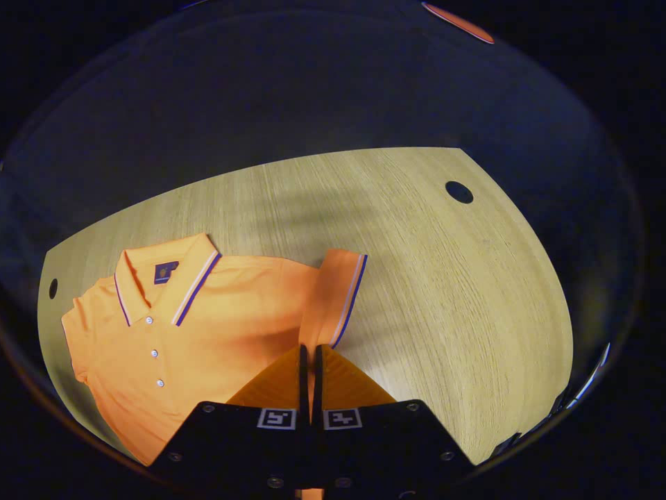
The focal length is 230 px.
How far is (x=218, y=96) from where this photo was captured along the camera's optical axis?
19.0 cm

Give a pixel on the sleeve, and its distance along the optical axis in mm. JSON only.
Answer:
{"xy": [337, 295], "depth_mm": 183}

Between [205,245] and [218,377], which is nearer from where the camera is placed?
[218,377]

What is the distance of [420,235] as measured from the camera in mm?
282

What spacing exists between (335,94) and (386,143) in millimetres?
164

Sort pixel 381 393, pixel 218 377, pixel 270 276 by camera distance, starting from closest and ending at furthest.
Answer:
1. pixel 381 393
2. pixel 218 377
3. pixel 270 276

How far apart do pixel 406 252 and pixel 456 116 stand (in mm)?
347

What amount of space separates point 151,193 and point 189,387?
366mm

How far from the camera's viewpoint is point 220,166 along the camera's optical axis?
12.37 inches

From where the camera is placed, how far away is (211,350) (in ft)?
0.595

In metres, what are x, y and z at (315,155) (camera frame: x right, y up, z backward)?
(-0.027, 0.190, -0.365)

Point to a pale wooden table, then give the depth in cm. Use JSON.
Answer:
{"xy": [452, 292], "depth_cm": 24.0}

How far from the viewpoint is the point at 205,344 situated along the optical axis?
0.183m

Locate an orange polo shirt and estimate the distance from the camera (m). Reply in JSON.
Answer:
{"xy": [188, 333], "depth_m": 0.185}

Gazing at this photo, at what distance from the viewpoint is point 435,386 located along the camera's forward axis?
0.178m

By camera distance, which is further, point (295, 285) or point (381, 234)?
point (381, 234)

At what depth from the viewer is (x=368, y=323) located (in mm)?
217

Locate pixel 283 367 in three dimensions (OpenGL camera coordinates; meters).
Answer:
(-0.027, -0.076, -0.109)

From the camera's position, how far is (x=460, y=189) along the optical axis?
34.3 cm

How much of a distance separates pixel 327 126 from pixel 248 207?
0.193m
